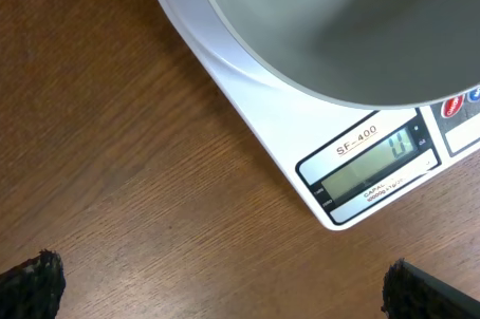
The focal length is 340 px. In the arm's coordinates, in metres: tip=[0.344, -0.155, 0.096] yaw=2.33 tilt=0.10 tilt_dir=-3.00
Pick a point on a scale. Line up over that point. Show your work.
Scale: at (354, 155)
Spot straight below the gripper: (217, 147)
Gap right in the image: about 0.071 m
Gap up in the image: about 0.001 m
Image right, in the arm's axes = (cos(yaw), sin(yaw)) = (cos(2.33), sin(2.33)) = (-0.688, 0.725)
Image up, in the arm's axes = (-sin(yaw), cos(yaw)) = (-0.725, -0.688)
Move = gap right * image right + gap up * image up = 0.071 * (-0.688, 0.725) + 0.001 * (-0.725, -0.688) = (-0.050, 0.051) m
Goal = tip + move = (0.344, -0.155) + (-0.050, 0.051) = (0.294, -0.104) m
Distance to move = sqrt((-0.050)^2 + 0.051^2) = 0.071 m
Lined up already (within 0.02 m)? 0.071 >= 0.02, so no
